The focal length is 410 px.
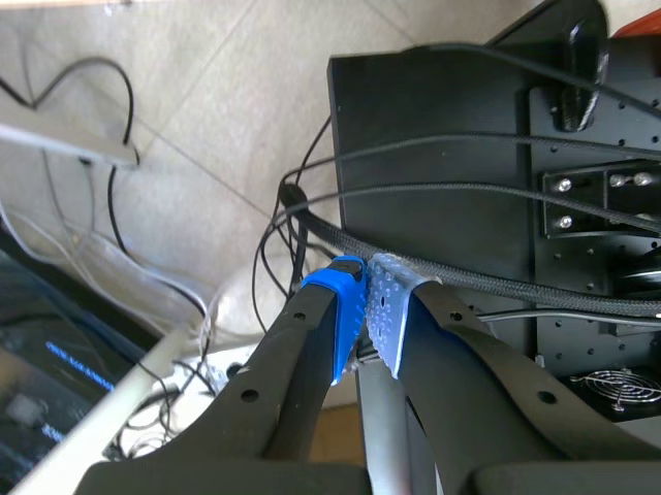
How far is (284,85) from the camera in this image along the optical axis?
0.798m

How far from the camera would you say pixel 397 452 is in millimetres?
377

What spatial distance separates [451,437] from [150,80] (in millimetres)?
871

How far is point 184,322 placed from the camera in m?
0.846

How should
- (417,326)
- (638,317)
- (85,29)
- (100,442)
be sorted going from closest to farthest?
(417,326)
(638,317)
(100,442)
(85,29)

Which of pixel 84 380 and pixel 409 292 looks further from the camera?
pixel 84 380

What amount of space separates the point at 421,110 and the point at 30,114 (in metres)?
0.438

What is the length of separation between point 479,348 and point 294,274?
0.598 meters

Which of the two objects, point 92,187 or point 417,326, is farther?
point 92,187

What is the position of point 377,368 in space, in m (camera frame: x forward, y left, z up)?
(0.362, -0.039, -0.101)

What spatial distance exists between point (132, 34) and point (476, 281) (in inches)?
31.20

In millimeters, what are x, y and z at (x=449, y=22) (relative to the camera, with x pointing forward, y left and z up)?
(809, -234, 471)

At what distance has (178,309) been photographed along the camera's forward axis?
33.13 inches

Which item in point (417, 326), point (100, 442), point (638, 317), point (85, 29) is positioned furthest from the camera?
point (85, 29)

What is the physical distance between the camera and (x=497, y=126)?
33.9 centimetres

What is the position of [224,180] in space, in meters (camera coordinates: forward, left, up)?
(0.813, 0.218, 0.151)

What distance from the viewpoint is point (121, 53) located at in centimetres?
76.2

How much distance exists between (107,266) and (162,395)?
11.20 inches

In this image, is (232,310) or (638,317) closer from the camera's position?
(638,317)

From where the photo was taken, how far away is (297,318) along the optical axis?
91 mm

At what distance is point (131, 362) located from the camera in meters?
0.726

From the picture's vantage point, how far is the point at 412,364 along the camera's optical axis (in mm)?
100

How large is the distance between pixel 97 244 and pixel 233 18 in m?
0.519
